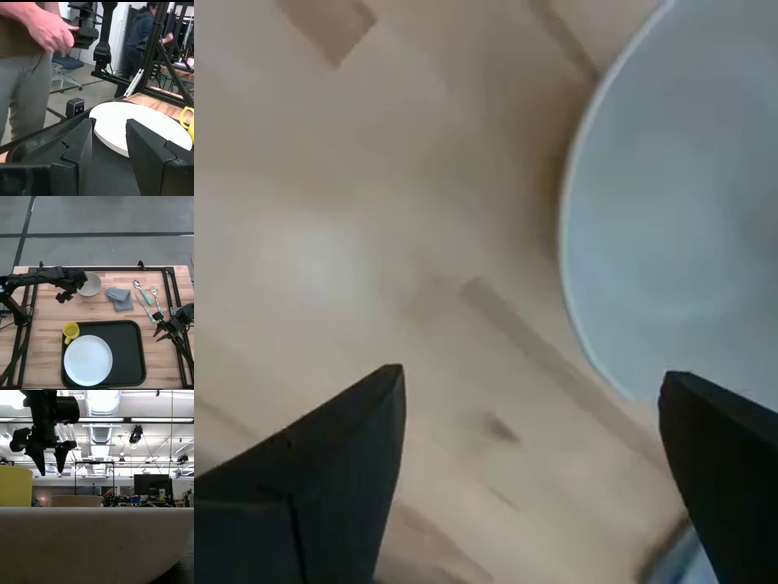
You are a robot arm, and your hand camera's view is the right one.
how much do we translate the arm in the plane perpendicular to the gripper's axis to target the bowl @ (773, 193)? 15.0 centimetres right; 1.0 centimetres up
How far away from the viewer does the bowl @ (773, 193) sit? about 29.2 centimetres
